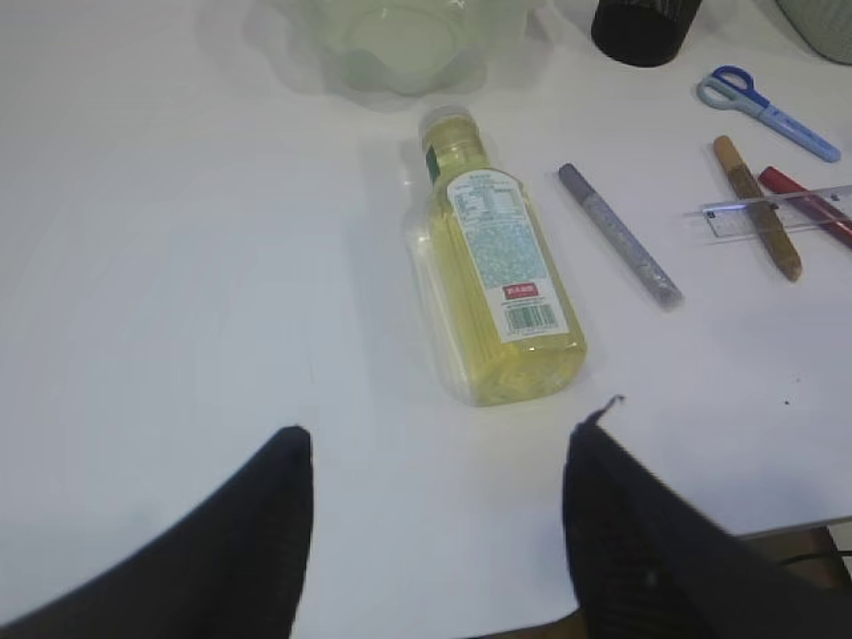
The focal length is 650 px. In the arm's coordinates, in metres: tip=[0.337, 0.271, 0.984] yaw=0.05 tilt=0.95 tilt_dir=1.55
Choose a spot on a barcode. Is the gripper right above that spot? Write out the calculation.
Barcode: pixel (531, 318)
Where the gripper would land: (382, 627)
Gap right in the picture ≈ 0.067 m
Gap up in the picture ≈ 0.138 m
Picture right, in the arm's axes = (cos(yaw), sin(yaw)) = (cos(0.05), sin(0.05)) = (0.999, 0.050)
Picture up, in the arm's axes = (-sin(yaw), cos(yaw)) = (-0.050, 0.999)
Move = gap right × picture right + gap up × picture up = 0.067 × (0.999, 0.050) + 0.138 × (-0.050, 0.999) = (0.060, 0.141) m
New position = tip + move = (0.337, 0.271) + (0.060, 0.141) = (0.397, 0.412) m
Length of the move = √(0.060² + 0.141²) = 0.153 m
Lined up (within 0.02 m)? 0.153 ≥ 0.02, so no
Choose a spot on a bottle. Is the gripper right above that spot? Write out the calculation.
Bottle: pixel (495, 273)
Where the gripper would land: (382, 627)
Gap right in the picture ≈ 0.049 m
Gap up in the picture ≈ 0.166 m
Picture right, in the arm's axes = (cos(yaw), sin(yaw)) = (cos(0.05), sin(0.05)) = (0.999, 0.050)
Picture up, in the arm's axes = (-sin(yaw), cos(yaw)) = (-0.050, 0.999)
Move = gap right × picture right + gap up × picture up = 0.049 × (0.999, 0.050) + 0.166 × (-0.050, 0.999) = (0.041, 0.168) m
New position = tip + move = (0.337, 0.271) + (0.041, 0.168) = (0.378, 0.439) m
Length of the move = √(0.041² + 0.168²) = 0.173 m
Lined up (within 0.02 m)? 0.173 ≥ 0.02, so no
